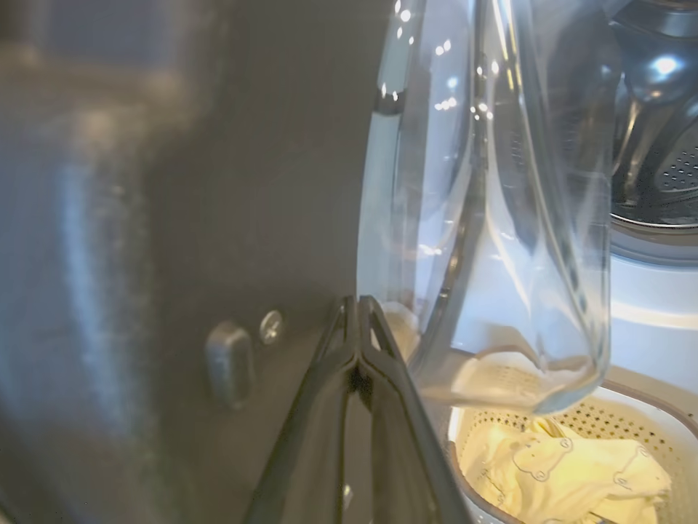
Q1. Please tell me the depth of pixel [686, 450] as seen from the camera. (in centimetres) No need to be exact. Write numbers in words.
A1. forty centimetres

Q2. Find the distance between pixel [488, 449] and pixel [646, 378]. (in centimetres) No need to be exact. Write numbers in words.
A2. twenty-four centimetres

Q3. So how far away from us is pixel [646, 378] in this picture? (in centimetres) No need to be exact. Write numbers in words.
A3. forty-seven centimetres

